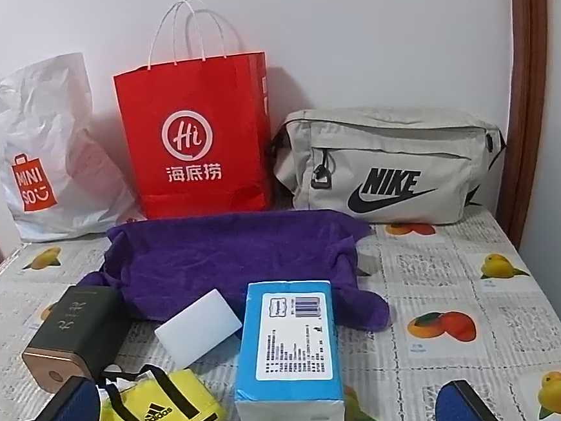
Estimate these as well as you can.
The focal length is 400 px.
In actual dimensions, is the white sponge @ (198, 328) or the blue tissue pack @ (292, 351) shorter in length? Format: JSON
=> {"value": "white sponge"}
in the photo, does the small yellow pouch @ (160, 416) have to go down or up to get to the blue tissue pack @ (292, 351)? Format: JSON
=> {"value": "up"}
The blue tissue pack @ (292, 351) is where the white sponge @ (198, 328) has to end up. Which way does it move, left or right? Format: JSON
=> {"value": "right"}
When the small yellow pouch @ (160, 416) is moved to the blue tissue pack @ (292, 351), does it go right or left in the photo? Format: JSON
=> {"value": "right"}
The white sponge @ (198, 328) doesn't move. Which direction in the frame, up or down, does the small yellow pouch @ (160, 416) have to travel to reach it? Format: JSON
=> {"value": "up"}
